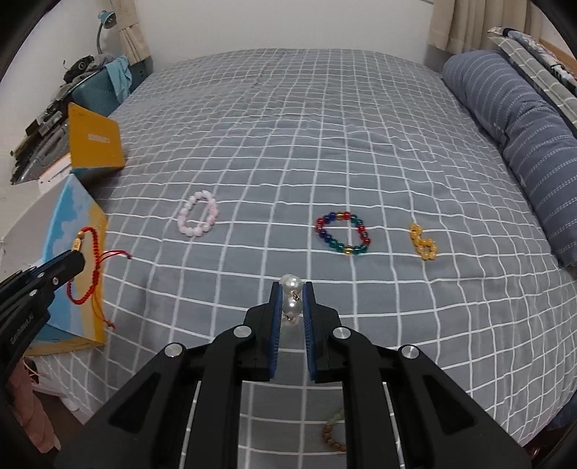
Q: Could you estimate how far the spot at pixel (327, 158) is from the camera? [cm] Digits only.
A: 36.3
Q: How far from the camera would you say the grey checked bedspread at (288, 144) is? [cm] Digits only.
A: 39.2
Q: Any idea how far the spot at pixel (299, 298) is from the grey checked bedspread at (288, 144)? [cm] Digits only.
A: 34.0
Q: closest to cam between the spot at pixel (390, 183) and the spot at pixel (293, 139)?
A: spot at pixel (390, 183)
